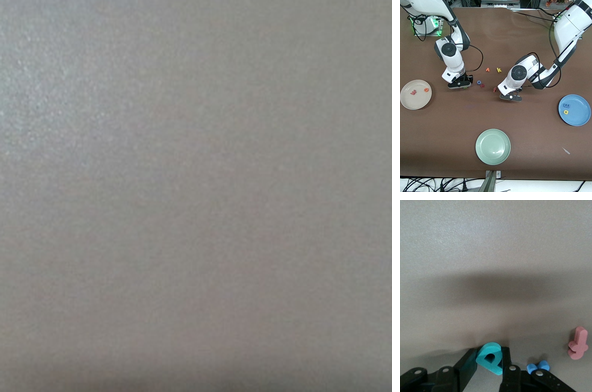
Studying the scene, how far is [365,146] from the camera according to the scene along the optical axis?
0.169m

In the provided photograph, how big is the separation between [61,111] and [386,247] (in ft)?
0.321

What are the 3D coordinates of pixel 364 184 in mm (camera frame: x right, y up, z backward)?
(46, 3, -168)

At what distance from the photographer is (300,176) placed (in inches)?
6.57

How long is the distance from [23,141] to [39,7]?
1.50 inches

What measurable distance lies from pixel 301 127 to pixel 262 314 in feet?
0.173

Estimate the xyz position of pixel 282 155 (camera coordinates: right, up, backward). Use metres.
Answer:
(0.024, 0.011, -0.167)

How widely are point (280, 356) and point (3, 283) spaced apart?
79 mm

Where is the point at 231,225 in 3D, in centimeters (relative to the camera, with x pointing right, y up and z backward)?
(0.9, -0.8, -16.4)

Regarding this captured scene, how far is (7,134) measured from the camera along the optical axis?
16.1 centimetres

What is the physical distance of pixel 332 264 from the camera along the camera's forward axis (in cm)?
16.5

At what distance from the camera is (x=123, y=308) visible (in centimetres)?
15.9

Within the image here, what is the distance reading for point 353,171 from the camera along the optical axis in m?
0.168

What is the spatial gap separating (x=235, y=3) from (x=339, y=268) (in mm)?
79

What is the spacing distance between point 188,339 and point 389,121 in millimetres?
82

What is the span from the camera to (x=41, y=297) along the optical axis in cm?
15.7

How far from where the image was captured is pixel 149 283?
0.526 ft

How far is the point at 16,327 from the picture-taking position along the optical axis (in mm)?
156
